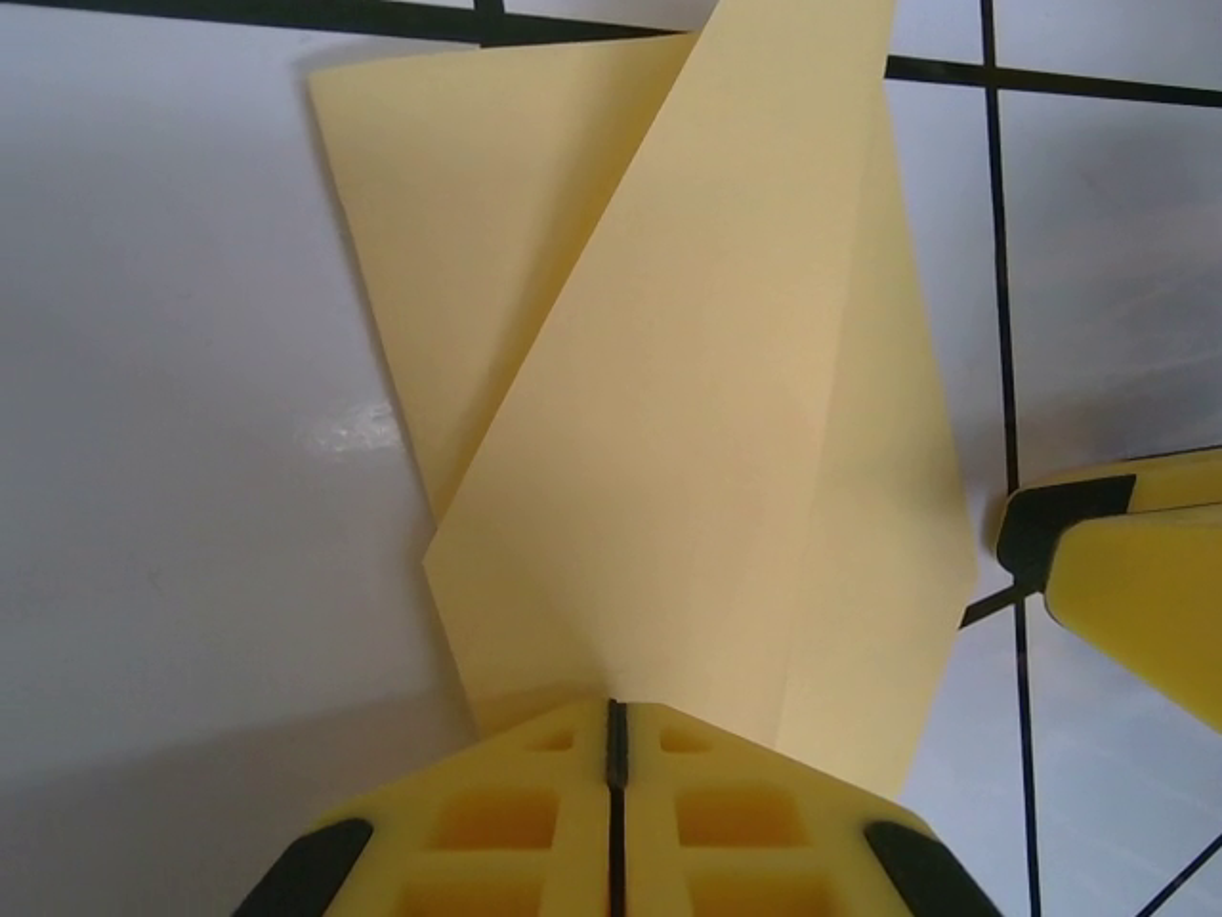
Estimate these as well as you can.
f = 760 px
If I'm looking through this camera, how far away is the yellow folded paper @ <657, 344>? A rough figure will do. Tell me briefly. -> The camera is 10 centimetres from the yellow folded paper @ <657, 344>.
